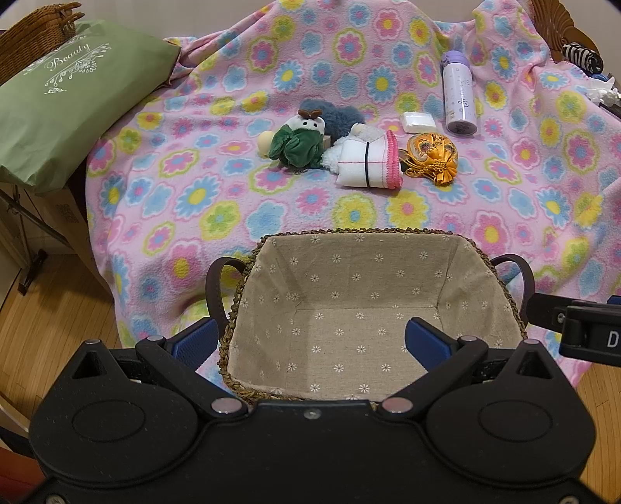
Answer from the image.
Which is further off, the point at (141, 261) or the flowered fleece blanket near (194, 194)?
The flowered fleece blanket near (194, 194).
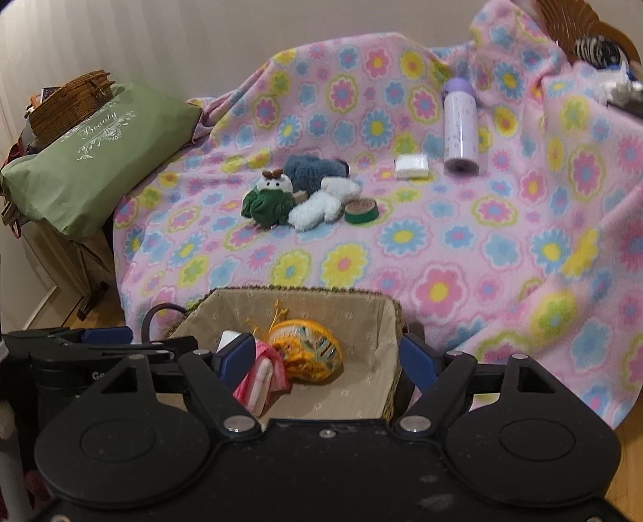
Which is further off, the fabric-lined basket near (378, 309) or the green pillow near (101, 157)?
The green pillow.
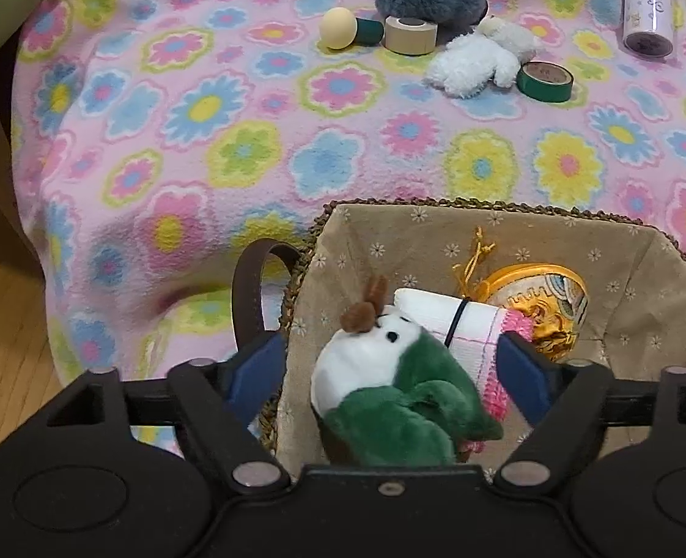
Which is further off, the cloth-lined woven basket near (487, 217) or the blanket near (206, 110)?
The blanket.
